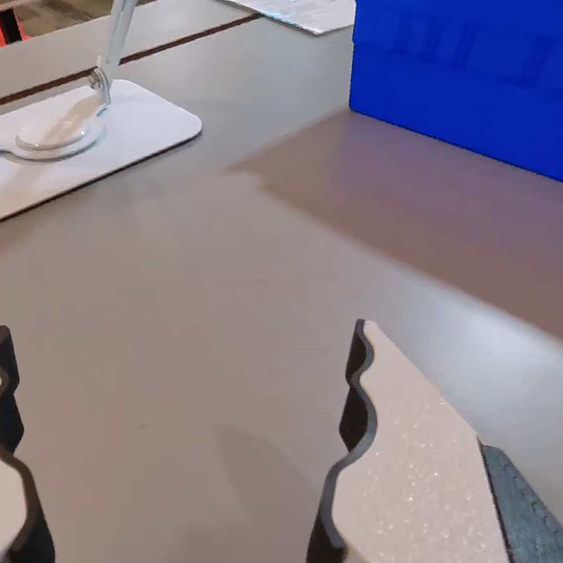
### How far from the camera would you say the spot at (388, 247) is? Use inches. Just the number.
12.5

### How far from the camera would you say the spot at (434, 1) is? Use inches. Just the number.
15.1

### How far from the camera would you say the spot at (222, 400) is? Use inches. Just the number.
8.6

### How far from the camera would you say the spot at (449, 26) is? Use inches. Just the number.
15.1

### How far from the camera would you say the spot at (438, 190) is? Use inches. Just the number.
14.6

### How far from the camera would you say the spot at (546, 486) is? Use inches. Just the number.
8.0

